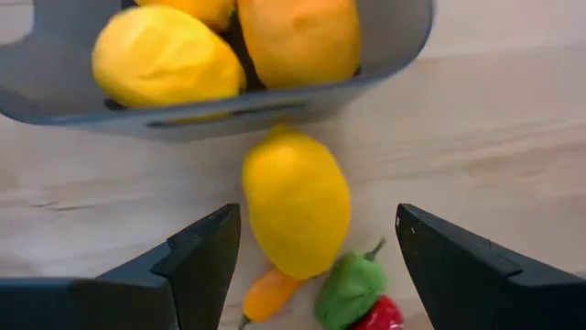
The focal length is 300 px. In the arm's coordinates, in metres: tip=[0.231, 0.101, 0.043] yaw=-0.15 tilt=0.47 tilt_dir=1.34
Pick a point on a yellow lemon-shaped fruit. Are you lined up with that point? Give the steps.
Yellow lemon-shaped fruit: at (295, 213)
Spot straight below the gripper: (317, 217)
Gap right in the picture: about -0.009 m
Gap up in the picture: about 0.002 m
Picture right, in the arm's axes = (cos(yaw), sin(yaw)) = (cos(-0.15), sin(-0.15)) = (0.989, -0.149)
Picture up, in the arm's axes = (-sin(yaw), cos(yaw)) = (0.149, 0.989)
Move = gap right * picture right + gap up * picture up = -0.009 * (0.989, -0.149) + 0.002 * (0.149, 0.989) = (-0.009, 0.003) m
Goal = tip + move = (0.231, 0.101) + (-0.009, 0.003) = (0.222, 0.104) m
Distance to move = sqrt((-0.009)^2 + 0.003^2) = 0.009 m
Lined up (within 0.02 m)? 0.009 < 0.02, so yes
